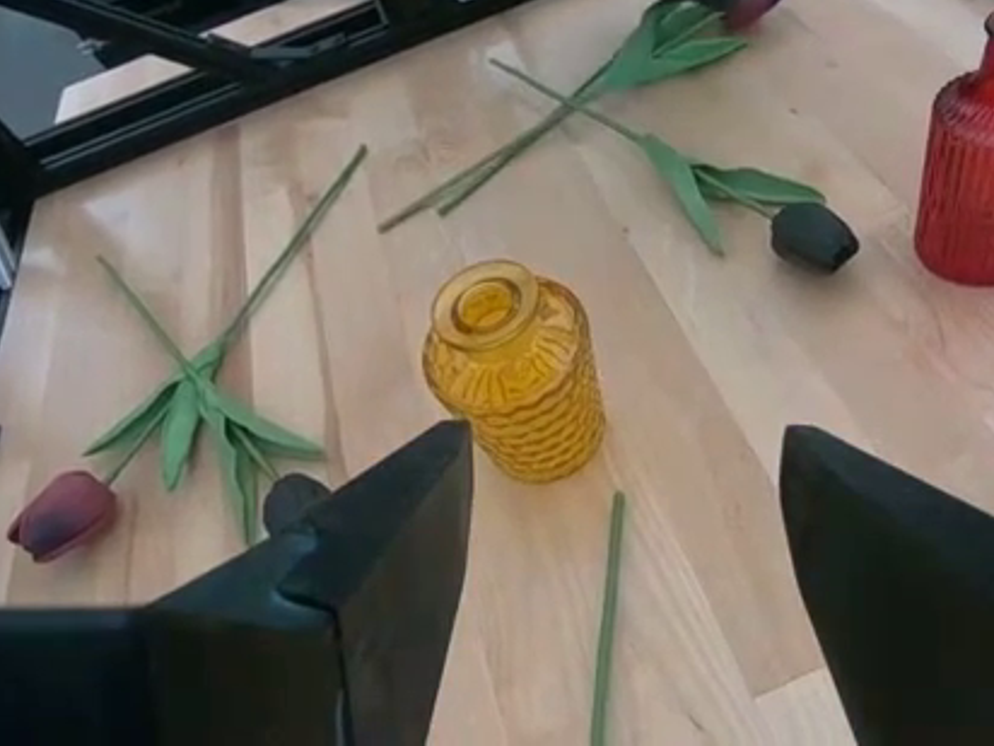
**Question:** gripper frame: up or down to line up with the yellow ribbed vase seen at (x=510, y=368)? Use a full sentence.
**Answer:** To aim directly at the yellow ribbed vase seen at (x=510, y=368), the end effector must shift, in its own frame, down.

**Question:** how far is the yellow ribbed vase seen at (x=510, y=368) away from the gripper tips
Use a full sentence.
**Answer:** The yellow ribbed vase seen at (x=510, y=368) sits 19.9 centimetres from the gripper's fingertips.

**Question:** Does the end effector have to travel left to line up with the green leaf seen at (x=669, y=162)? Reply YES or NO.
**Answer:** NO

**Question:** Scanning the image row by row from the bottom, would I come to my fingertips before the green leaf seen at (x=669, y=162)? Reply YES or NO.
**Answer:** YES.

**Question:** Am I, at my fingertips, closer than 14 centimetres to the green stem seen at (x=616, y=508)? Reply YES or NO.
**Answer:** NO

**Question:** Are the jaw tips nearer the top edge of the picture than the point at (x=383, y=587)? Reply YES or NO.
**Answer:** YES.

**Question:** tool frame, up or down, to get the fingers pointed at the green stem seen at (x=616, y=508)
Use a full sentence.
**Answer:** For pointing at the green stem seen at (x=616, y=508), the required vertical shift in the gripper's frame is down.

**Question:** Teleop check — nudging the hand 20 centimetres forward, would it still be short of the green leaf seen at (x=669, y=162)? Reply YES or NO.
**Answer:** YES

